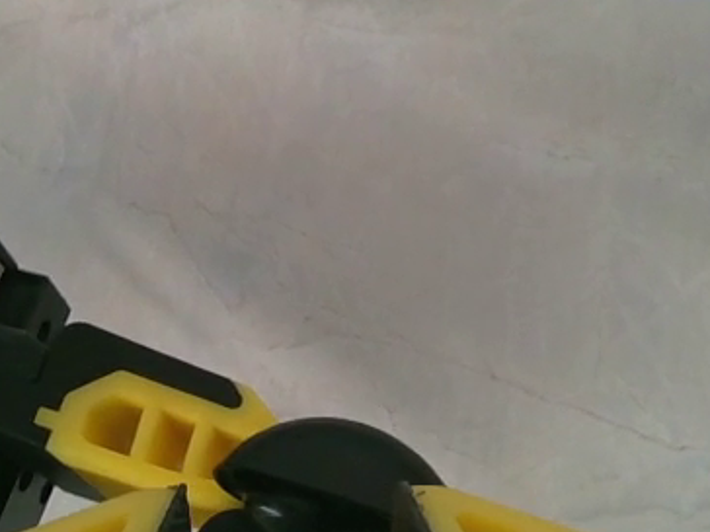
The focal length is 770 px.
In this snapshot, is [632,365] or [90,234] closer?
[632,365]

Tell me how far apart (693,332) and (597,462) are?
0.050m

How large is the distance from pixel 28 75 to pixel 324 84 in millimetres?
199

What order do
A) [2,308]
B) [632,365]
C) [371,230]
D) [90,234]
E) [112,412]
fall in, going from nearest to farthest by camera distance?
[112,412] < [2,308] < [632,365] < [371,230] < [90,234]

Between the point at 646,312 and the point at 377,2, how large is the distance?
168 mm

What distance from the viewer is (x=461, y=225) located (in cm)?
28.7

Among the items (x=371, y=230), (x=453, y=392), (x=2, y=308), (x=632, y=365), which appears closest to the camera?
(x=2, y=308)

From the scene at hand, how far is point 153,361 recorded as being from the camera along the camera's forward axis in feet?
0.497

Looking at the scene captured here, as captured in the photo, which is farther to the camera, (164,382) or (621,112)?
(621,112)

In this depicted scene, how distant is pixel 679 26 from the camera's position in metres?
0.269

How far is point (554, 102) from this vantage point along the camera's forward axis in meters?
0.282

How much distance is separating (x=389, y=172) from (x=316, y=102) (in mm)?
50

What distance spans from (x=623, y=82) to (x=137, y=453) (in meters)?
0.211

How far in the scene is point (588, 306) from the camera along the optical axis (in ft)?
0.857

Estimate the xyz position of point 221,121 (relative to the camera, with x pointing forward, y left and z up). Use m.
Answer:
(0.348, 0.062, 0.067)

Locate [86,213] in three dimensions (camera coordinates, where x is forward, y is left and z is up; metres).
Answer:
(0.373, 0.135, 0.026)

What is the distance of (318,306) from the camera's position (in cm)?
30.4

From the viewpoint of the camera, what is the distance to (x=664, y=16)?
0.895 ft

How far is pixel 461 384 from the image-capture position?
0.896 ft

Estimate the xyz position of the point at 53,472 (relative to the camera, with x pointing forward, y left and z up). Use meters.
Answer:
(0.151, 0.061, -0.042)

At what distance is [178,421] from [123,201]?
0.776ft

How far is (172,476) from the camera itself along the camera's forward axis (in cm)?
14.4
